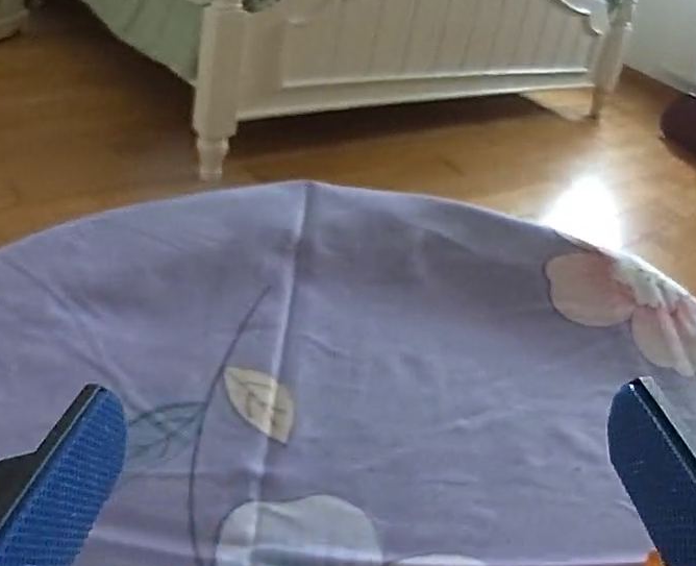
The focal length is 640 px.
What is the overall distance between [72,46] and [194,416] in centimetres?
252.0

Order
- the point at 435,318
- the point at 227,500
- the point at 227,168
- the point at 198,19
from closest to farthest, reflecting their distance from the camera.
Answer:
the point at 227,500
the point at 435,318
the point at 198,19
the point at 227,168

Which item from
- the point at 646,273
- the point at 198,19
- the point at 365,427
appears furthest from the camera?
the point at 198,19

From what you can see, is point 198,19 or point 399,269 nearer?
point 399,269

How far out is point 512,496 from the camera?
0.257 metres

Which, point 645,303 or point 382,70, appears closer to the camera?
point 645,303

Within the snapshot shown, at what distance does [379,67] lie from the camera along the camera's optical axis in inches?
69.09

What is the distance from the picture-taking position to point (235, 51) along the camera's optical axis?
1412mm

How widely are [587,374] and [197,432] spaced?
203 mm

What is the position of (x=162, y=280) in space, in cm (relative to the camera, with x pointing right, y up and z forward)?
(-9.6, 0.0, 32.5)

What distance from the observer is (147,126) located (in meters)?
1.806

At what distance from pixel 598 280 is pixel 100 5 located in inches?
85.44

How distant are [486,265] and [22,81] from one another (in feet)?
6.990

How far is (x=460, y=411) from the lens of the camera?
0.968 feet

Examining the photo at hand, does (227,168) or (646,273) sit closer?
(646,273)

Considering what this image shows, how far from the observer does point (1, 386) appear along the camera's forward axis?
244 mm

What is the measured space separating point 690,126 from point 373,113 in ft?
4.655

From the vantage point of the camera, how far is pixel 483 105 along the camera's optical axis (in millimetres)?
2428

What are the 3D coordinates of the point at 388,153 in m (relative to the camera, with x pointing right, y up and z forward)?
(0.119, 0.384, 1.891)

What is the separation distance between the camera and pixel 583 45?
231.5 cm

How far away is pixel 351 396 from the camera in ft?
0.957

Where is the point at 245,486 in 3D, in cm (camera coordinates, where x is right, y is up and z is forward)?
(-4.0, -8.0, 24.1)

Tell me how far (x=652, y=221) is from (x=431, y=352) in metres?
1.771
